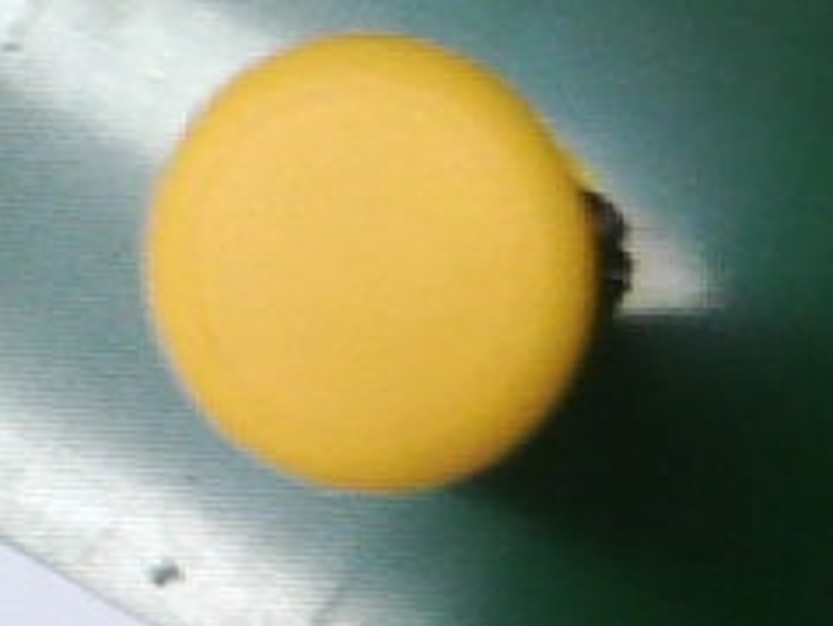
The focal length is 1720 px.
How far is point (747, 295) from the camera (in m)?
0.21
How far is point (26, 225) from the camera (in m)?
0.22
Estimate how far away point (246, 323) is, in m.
0.10
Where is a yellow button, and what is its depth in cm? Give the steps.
Pixel: (372, 278)
Edges: (372, 36), (372, 487)
Size in the image = 487 - 36 = 451 px
Real size ≈ 2.6 cm
Depth = focal length × real size / size in the image = 1720 × 2.6 / 451 = 9.9 cm
